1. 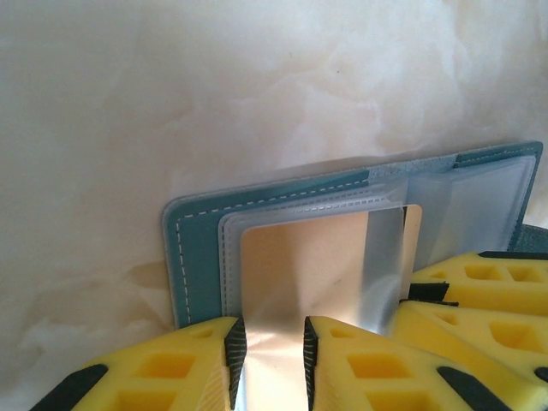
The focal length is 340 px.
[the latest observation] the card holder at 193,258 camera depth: 8.0 cm
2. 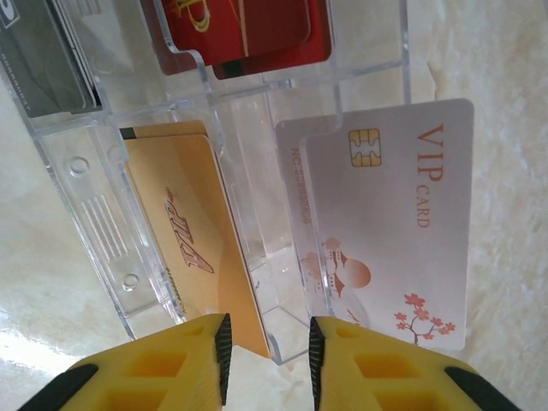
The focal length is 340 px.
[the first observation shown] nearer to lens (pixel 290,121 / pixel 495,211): pixel 290,121
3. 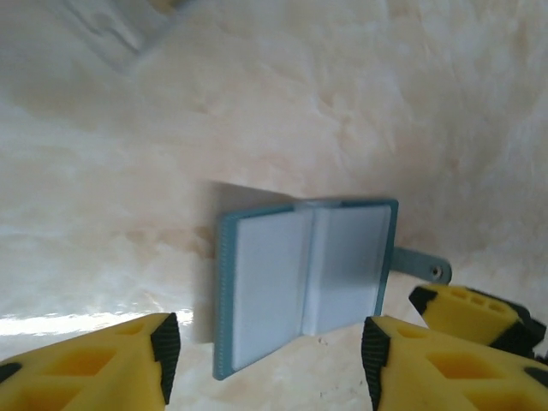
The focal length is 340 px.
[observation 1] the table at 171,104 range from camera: 6.7 cm
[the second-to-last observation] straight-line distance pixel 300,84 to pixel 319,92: 1.4 cm
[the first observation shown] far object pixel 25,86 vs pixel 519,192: pixel 519,192
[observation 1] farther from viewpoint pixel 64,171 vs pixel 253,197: pixel 253,197
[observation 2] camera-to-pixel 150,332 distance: 18.3 cm
